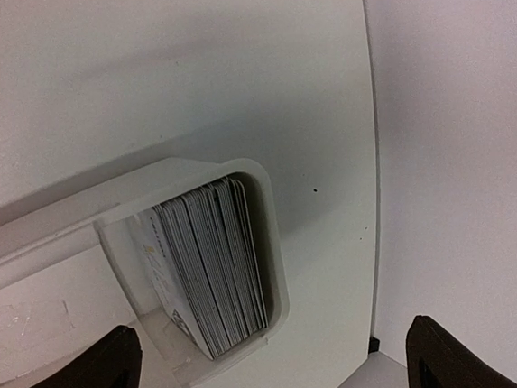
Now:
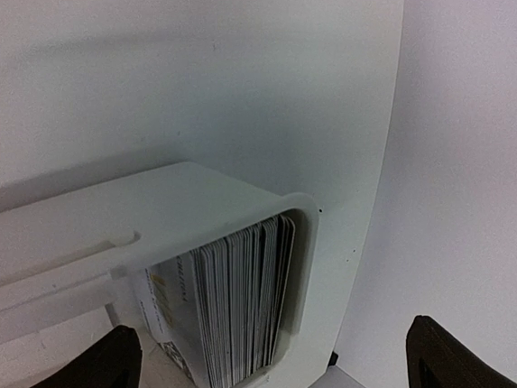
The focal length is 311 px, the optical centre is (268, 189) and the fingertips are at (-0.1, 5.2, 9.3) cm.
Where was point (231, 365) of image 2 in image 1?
[222, 323]
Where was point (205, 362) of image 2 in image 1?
[193, 317]
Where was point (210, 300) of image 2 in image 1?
[181, 253]
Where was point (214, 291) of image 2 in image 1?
[183, 245]
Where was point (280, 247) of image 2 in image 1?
[237, 207]
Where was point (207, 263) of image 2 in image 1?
[169, 218]
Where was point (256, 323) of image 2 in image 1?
[235, 278]
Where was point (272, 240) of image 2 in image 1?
[226, 200]
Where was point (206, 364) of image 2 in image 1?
[195, 319]
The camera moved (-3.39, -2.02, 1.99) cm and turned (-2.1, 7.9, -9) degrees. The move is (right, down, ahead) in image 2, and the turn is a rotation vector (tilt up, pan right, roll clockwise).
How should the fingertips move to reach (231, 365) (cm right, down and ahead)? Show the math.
Same point in image 1: (222, 323)
Lens distortion: noticeable, but triangulation still works here
Without the rotation = (222, 323) rotated by (2.1, -7.9, 9) degrees = (158, 302)
Parallax in x = 158 − 231 = -73 px
Pixels from centre = 158 − 268 = -110 px
Depth = (focal length × move right − pixels from centre × move ahead) / parallax = (311 × (-3.39) − (-110) × 1.99) / (-73) = (-1054.29 − (-218.9)) / (-73) = -835.39 / (-73) = 11.4 cm
Right of the camera ≈ -1.5 cm
Down from the camera ≈ 7.3 cm
From the fingertips = (right, down, depth) − fingertips = (-1.5, 7.3, 11.4) − (-0.1, 5.2, 9.3) = (-1.4, 2.1, 2.1) cm
Would the fingertips close on that exact spot? no
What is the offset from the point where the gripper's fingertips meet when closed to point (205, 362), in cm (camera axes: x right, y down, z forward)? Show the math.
Same point in image 1: (193, 317)
Lens distortion: noticeable, but triangulation still works here
Without the rotation = (193, 317) rotated by (2.1, -7.9, 9) degrees = (128, 293)
Parallax in x = 128 − 205 = -77 px
Pixels from centre = 128 − 268 = -140 px
Depth = (focal length × move right − pixels from centre × move ahead) / parallax = (311 × (-3.39) − (-140) × 1.99) / (-77) = (-1054.29 − (-278.6)) / (-77) = -775.69 / (-77) = 10.1 cm
Right of the camera ≈ -2.3 cm
Down from the camera ≈ 6.4 cm
From the fingertips = (right, down, depth) − fingertips = (-2.3, 6.4, 10.1) − (-0.1, 5.2, 9.3) = (-2.2, 1.2, 0.8) cm
Would the fingertips close on that exact spot? maybe
